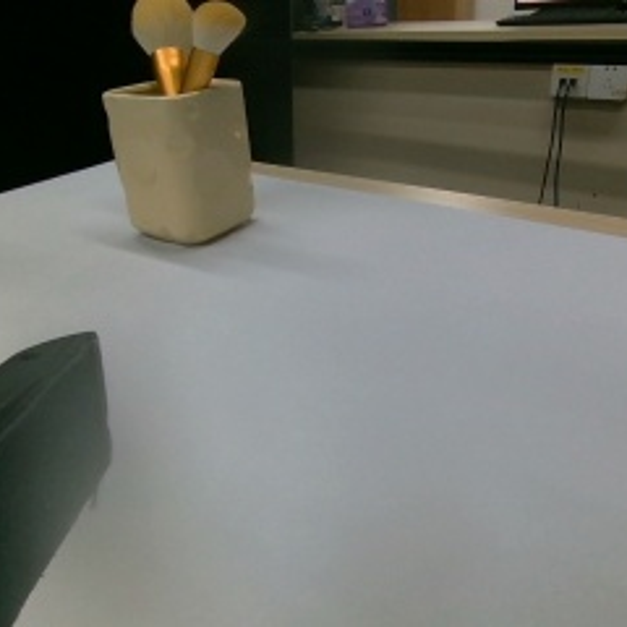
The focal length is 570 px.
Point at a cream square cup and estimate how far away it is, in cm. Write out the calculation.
Pixel: (176, 134)
Opposite edges: (173, 98), (192, 243)
Span in pixels = sqrt((192 - 173)^2 + (243 - 98)^2) = 146 px
Actual span ≈ 10.2 cm
Distance = focal length * actual span / span in pixels = 570 * 10.2 / 146 = 39.8 cm
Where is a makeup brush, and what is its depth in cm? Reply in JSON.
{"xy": [210, 43], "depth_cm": 39.8}
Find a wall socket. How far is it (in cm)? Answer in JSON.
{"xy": [602, 82], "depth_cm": 128.1}
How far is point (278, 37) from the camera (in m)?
1.37
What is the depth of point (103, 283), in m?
0.38
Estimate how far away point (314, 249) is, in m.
0.41
